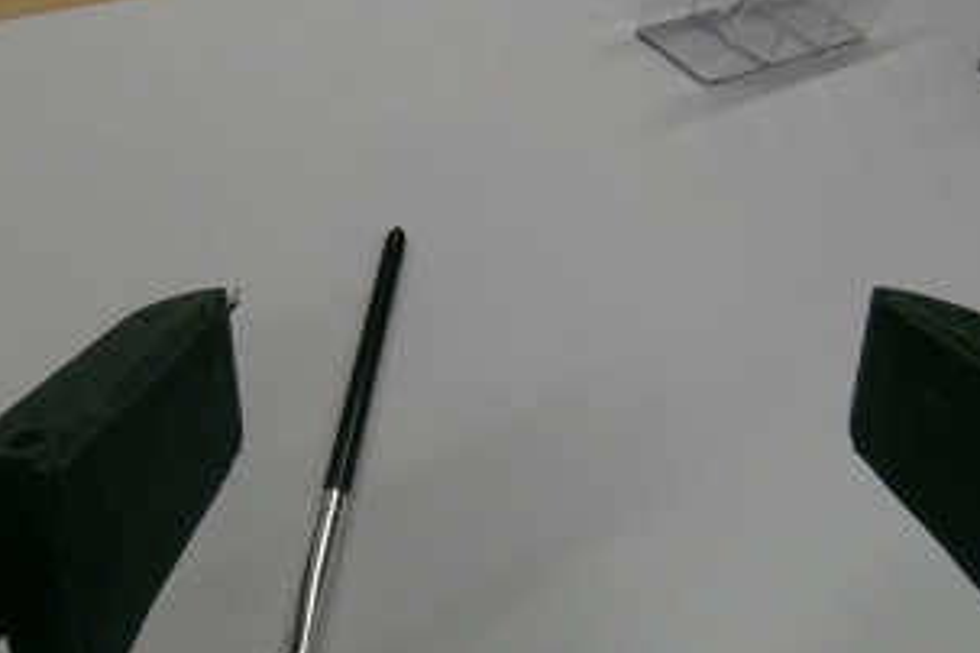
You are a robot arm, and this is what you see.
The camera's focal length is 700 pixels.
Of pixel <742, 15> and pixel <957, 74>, pixel <742, 15> is higher.
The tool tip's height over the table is 9 cm.
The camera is 18 cm above the table.
